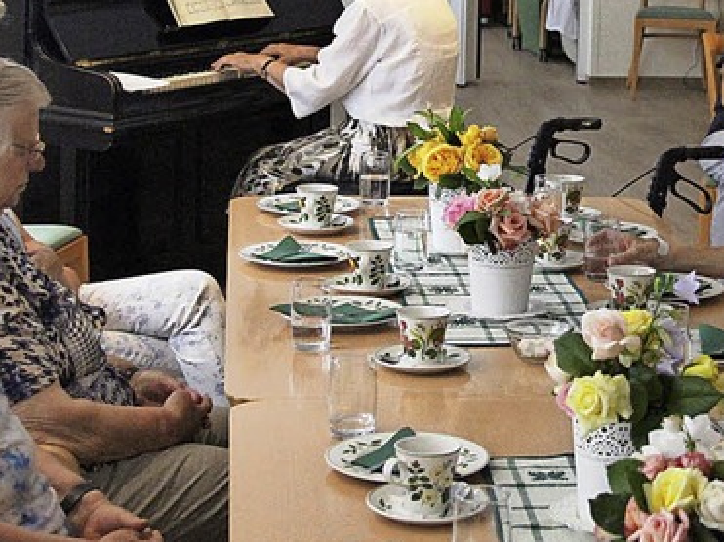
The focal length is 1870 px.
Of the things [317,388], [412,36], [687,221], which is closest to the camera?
[317,388]

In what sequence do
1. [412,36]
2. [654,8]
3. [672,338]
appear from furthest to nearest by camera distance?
[654,8] → [412,36] → [672,338]

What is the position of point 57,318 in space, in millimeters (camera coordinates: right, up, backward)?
(-516, -81, -3170)

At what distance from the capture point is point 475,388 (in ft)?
9.04

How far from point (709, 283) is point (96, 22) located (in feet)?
9.10

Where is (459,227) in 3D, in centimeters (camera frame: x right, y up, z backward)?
(16, 7, -310)

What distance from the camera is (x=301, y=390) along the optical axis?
276cm

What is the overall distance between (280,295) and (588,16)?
327 inches

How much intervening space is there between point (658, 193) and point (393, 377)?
234 cm

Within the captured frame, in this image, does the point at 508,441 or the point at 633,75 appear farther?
the point at 633,75

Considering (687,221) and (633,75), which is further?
(633,75)

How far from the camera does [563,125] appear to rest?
5.11 m

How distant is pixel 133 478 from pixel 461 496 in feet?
3.48

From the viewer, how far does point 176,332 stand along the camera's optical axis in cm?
392

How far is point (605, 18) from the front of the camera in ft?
37.3

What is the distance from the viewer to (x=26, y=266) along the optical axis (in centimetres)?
314

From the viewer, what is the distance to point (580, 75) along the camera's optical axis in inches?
453

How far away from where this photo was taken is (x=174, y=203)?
593 cm

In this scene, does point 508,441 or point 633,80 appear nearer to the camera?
point 508,441

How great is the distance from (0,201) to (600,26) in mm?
8711

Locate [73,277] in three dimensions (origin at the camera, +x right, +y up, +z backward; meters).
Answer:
(-0.63, -0.01, -4.07)

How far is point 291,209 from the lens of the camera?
4.11 meters

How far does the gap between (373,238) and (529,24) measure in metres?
9.28
